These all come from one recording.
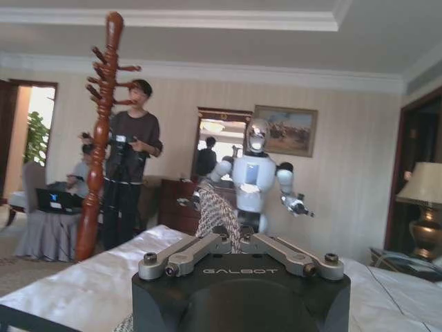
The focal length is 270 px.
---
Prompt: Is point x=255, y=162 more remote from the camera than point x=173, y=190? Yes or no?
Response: No.

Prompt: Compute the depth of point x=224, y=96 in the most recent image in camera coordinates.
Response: 371 centimetres.

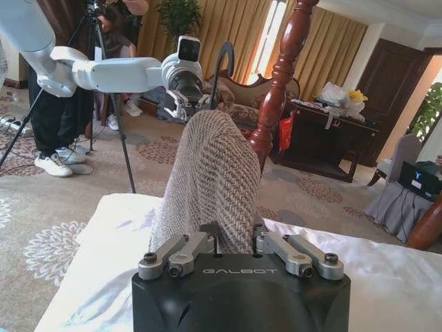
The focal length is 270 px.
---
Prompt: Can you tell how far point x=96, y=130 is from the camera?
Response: 285 centimetres.

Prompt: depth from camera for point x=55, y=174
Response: 185 centimetres.

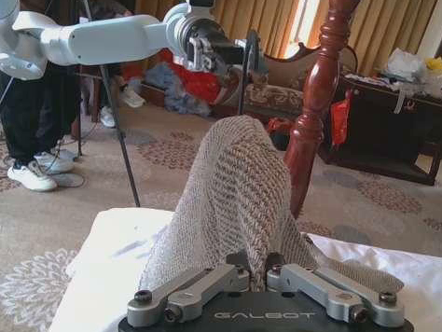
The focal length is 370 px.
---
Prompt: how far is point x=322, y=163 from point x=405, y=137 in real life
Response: 104 centimetres.

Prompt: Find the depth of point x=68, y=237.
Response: 165 centimetres.

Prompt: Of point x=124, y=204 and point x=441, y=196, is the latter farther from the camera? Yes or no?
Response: Yes.

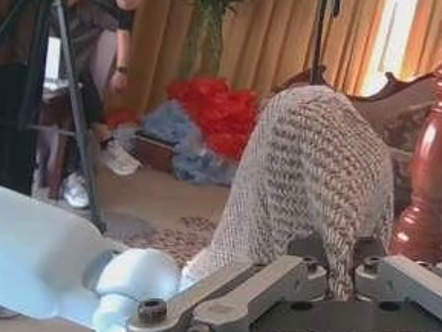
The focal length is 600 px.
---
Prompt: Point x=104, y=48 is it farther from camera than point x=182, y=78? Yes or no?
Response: No.

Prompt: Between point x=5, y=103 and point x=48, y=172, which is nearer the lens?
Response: Point x=5, y=103.

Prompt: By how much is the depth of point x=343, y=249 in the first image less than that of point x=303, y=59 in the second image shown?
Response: 179 centimetres.

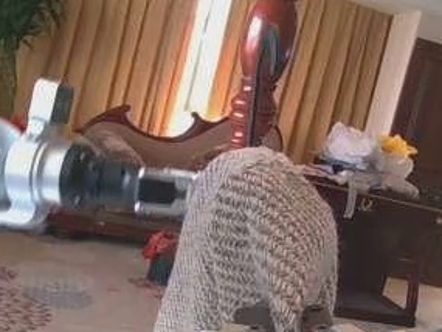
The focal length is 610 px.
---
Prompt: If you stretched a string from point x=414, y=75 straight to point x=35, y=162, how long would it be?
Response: 485 centimetres.

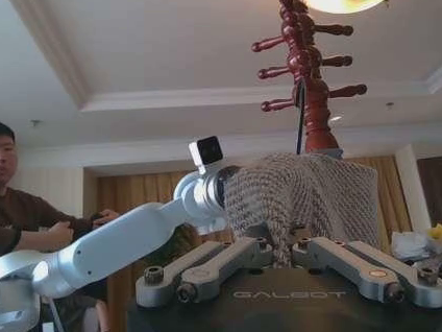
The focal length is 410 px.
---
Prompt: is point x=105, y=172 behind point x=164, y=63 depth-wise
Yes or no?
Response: Yes.

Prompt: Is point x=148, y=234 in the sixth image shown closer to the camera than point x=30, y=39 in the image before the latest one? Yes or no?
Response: Yes.

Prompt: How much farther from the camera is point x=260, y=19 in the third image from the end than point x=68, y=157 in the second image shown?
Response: 314 centimetres.

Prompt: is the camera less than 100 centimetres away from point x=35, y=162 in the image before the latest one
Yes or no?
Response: Yes.

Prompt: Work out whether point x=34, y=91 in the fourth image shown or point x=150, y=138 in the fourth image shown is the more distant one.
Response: Point x=150, y=138 in the fourth image shown.

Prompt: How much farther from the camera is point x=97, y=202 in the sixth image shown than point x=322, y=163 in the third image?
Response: 181 centimetres.

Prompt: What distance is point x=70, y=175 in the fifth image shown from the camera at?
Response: 58 centimetres.

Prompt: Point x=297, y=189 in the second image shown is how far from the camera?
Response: 295 centimetres.

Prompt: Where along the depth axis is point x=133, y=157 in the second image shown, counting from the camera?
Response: 256 centimetres.

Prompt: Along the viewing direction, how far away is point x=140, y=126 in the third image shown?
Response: 334 centimetres.

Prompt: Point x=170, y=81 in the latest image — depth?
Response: 368 centimetres.

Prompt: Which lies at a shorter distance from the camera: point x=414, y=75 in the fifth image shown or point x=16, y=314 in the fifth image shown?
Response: Point x=16, y=314 in the fifth image shown.

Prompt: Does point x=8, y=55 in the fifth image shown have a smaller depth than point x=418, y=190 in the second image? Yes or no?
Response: No.

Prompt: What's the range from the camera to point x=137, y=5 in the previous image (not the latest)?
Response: 518 centimetres.

